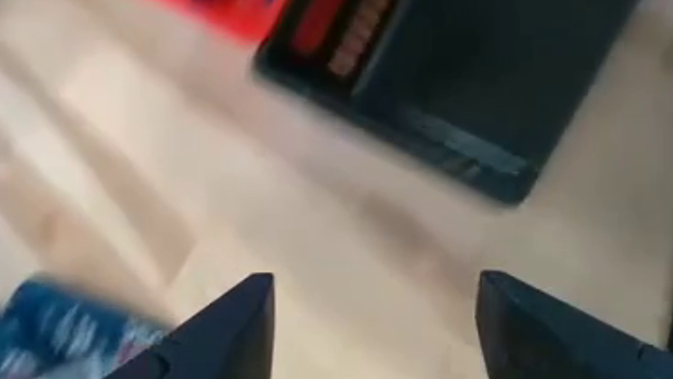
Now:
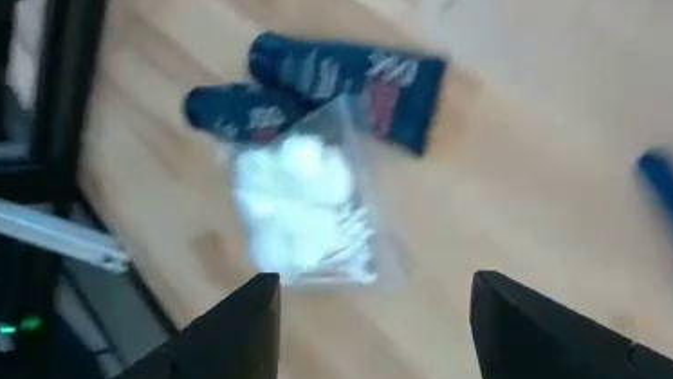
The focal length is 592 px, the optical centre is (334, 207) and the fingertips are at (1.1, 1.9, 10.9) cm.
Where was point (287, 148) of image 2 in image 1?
out of view
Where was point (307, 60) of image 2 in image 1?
[67, 315]
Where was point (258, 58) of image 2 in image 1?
[23, 300]
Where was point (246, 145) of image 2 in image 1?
out of view
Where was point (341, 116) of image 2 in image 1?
[91, 376]
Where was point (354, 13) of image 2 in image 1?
[121, 273]
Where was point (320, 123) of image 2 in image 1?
out of view
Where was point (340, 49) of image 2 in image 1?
[99, 310]
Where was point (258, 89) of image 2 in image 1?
[17, 329]
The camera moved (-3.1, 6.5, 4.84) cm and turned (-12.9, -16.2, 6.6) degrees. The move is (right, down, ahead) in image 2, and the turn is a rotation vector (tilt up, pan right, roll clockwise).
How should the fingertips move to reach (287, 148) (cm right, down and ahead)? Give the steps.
Same point in image 1: out of view, so can't triangulate
Estimated depth ≈ 29.6 cm
Right of the camera = (x − centre x) × depth / focal length = (287 − 334) × 29.6 / 592 = -2.4 cm
Down from the camera = (y − centre y) × depth / focal length = (148 − 207) × 29.6 / 592 = -3.0 cm
Offset = (right, down, depth) − fingertips = (-2.4, -3.0, 29.6) − (1.1, 1.9, 10.9) = (-3.5, -4.9, 18.7) cm
Between the fingers? no
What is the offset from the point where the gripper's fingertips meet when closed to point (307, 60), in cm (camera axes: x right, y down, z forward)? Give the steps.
Same point in image 1: (67, 315)
Lens distortion: small
With the camera's turn undone = (67, 315) rotated by (12.9, 16.2, -6.6) degrees = (258, 195)
Shift in y = 195 − 60 = 135 px
Pixels from centre = 195 − 207 = -12 px
Depth = (focal length × move down − pixels from centre × move ahead) / shift = (592 × 6.5 − (-12) × 4.84) / 135 = (3848 − (-58.08)) / 135 = 3906.08 / 135 = 28.9 cm
Right of the camera = (x − centre x) × depth / focal length = (307 − 334) × 28.9 / 592 = -1.3 cm
Down from the camera = (y − centre y) × depth / focal length = (60 − 207) × 28.9 / 592 = -7.2 cm
Offset = (right, down, depth) − fingertips = (-1.3, -7.2, 28.9) − (1.1, 1.9, 10.9) = (-2.4, -9.1, 18.0) cm
Between the fingers? no
